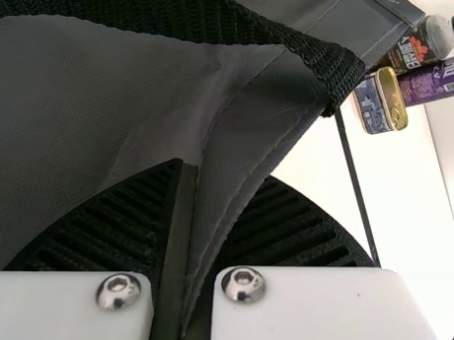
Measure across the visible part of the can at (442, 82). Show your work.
Physical span ≈ 4.9 cm
Edge pixels: (437, 63), (447, 97)
Span in pixels = sqrt((447 - 437)^2 + (97 - 63)^2) = 35 px
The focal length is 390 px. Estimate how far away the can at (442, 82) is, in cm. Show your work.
Depth = focal length * physical span / span in pixels = 390 * 4.9 / 35 = 54.6 cm
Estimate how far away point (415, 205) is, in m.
0.643
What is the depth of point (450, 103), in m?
0.703
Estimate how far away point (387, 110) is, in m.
0.549
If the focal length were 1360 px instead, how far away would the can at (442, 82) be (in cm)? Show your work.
Depth = focal length * physical span / span in pixels = 1360 * 4.9 / 35 = 190.4 cm
